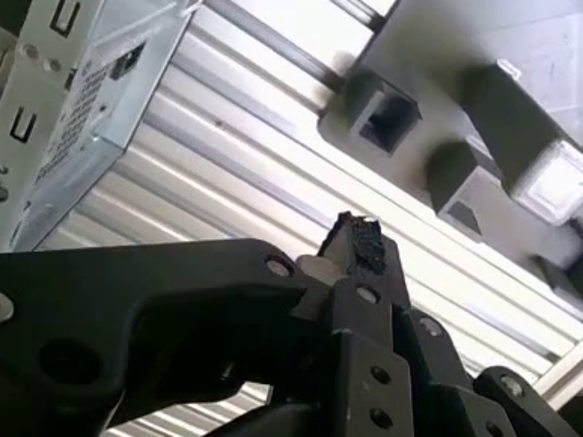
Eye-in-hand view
Depth order question: does the point at [119, 65] come after the point at [396, 255] going away from the camera?
yep
Estimate the distance from the camera to the point at [67, 234]. Report lengths in meters. No need to be exact. Answer in a sentence.
The point at [67, 234] has a depth from the camera of 0.41 m.
Depth order question: does the point at [23, 428] come after the point at [455, 422] going away from the camera?
nope
What is the Euclidean distance between the point at [535, 314] and the point at [23, 428], in meters? No need to be exact. Answer in a sentence.
Going straight from the point at [535, 314] to the point at [23, 428] covers 0.41 m.
i need the depth for the point at [535, 314]
Report lengths in meters. No need to be exact. Answer in a sentence.
The range from the camera to the point at [535, 314] is 0.41 m.
Could you estimate how far the point at [219, 178] is from the camera, in meters? No need to be exact. Answer in a sentence.
The point at [219, 178] lies at roughly 0.38 m from the camera.
